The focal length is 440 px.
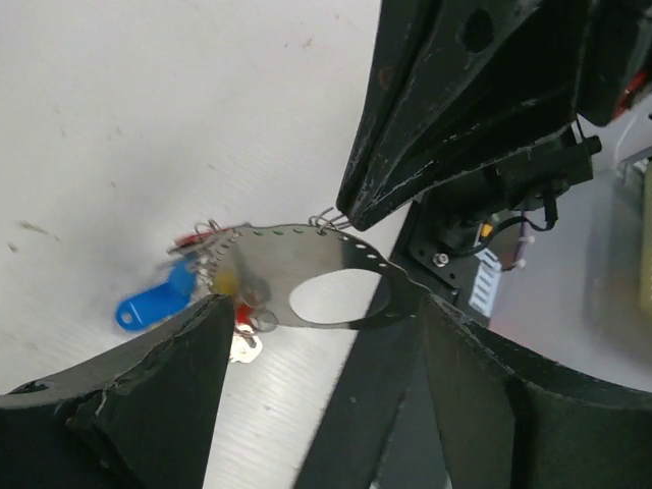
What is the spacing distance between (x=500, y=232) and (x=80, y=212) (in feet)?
1.298

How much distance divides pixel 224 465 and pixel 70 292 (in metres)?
0.148

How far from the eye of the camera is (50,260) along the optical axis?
0.275 metres

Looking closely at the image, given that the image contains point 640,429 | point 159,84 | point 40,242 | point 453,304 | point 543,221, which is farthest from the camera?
point 543,221

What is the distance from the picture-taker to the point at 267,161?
0.368 m

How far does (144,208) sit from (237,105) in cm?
12.1

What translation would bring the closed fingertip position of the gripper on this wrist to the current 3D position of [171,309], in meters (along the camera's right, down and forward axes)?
(-0.101, 0.023, 0.142)

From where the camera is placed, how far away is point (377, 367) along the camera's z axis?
0.362 meters

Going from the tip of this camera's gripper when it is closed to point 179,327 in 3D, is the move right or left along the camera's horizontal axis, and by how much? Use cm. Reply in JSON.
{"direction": "left", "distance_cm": 3.5}

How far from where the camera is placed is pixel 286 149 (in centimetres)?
38.1

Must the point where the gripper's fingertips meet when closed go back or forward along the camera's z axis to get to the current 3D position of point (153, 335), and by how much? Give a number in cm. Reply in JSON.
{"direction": "back", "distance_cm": 4.6}

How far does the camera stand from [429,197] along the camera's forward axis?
42.9 cm

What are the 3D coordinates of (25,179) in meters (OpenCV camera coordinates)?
(-0.192, -0.041, 0.281)

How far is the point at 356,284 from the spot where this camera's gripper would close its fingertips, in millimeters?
227

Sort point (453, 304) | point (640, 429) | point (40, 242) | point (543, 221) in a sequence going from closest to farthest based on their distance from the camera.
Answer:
point (640, 429), point (40, 242), point (453, 304), point (543, 221)

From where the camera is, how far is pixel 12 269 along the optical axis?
0.264 meters

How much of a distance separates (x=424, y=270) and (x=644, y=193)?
0.461m

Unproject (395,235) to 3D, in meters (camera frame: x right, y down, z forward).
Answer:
(0.064, -0.008, 0.409)

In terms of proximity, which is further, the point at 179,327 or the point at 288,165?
the point at 288,165

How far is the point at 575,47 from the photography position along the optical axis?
0.112 meters

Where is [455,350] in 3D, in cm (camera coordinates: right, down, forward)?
(3.2, 2.6, 10.7)

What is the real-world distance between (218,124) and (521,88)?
27.4 centimetres

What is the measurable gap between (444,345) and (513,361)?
1.22 inches

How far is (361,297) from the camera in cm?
37.3

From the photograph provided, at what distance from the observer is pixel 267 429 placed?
12.07 inches

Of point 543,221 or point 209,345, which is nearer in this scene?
point 209,345
